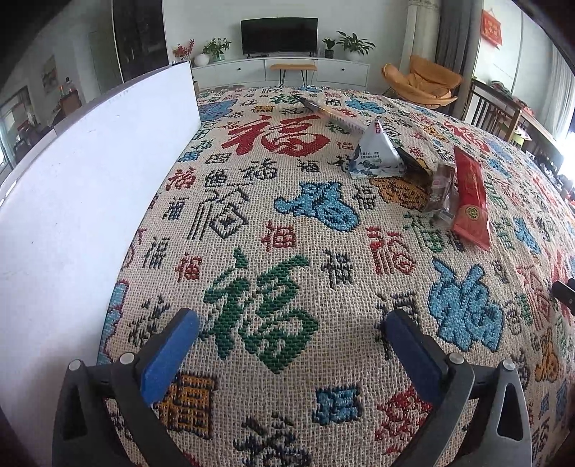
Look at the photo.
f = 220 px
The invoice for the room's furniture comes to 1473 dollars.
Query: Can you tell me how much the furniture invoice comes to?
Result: The furniture invoice comes to 1473 dollars.
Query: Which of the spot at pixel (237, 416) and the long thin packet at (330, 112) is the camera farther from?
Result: the long thin packet at (330, 112)
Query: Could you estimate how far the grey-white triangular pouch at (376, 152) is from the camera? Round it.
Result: 17 cm
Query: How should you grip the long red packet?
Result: Gently, across its narrow width
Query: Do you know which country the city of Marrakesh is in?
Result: Marrakesh is in Morocco.
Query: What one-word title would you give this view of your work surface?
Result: Tabletop
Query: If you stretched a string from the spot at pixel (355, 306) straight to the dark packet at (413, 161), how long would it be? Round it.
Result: 16 cm
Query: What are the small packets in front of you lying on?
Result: A patterned cloth
